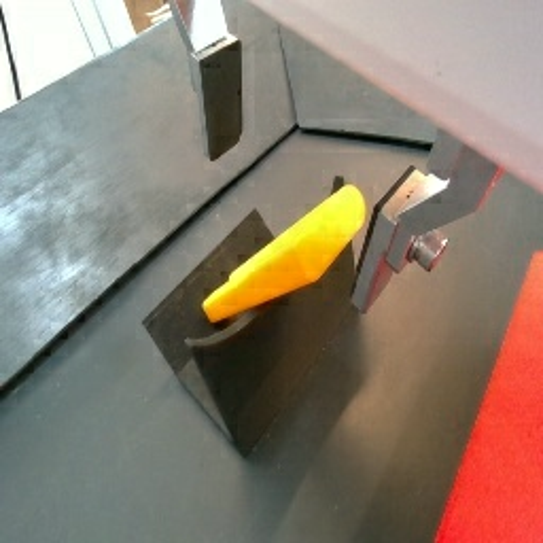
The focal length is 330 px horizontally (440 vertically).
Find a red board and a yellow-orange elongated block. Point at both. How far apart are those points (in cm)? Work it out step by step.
Red board: pixel (497, 495), depth ≈ 10.6 cm
Yellow-orange elongated block: pixel (304, 251), depth ≈ 13.2 cm
Difference across the image ≈ 8.4 cm
Depth difference = 13.2 - 10.6 = 2.6 cm
Distance = √(difference across the image² + depth difference²) = √(8.4² + 2.6²) = 8.8 cm
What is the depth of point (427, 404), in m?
0.183
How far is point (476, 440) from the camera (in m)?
0.117
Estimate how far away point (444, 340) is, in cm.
20.4
